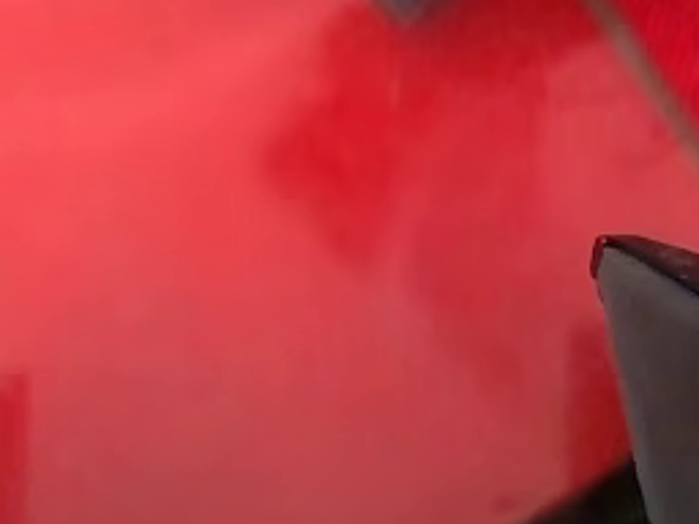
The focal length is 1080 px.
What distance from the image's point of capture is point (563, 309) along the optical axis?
0.144 meters

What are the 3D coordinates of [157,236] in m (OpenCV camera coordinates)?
(-0.026, -0.004, 0.145)

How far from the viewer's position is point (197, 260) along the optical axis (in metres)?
0.143

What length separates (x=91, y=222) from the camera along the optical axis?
0.145m

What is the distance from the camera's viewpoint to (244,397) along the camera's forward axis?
5.28 inches

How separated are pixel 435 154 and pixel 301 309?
0.032m

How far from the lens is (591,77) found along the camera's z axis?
17.0 cm

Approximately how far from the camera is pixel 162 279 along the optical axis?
14.2 cm

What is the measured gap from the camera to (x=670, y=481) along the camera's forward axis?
0.107 metres

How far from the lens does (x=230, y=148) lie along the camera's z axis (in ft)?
0.503

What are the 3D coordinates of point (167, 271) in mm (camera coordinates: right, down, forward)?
(-24, 1, 142)

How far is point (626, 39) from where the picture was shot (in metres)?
0.172

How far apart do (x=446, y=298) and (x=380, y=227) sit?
0.52 inches

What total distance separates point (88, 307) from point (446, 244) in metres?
0.048

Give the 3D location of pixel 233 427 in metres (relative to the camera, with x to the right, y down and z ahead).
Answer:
(-0.014, 0.020, 0.132)

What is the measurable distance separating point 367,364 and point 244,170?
0.111ft

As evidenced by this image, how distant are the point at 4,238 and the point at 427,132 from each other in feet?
0.204
